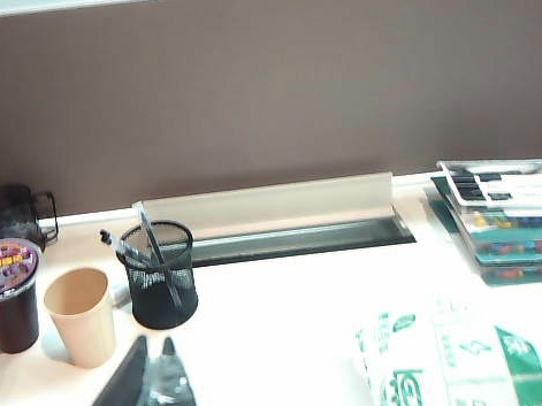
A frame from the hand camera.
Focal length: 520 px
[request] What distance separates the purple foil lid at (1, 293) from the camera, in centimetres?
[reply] 54.8 cm
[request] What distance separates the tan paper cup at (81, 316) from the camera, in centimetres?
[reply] 53.4 cm
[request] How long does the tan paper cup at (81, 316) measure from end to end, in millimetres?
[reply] 108 mm
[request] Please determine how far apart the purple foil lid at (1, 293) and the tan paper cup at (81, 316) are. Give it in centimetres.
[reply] 8.9 cm
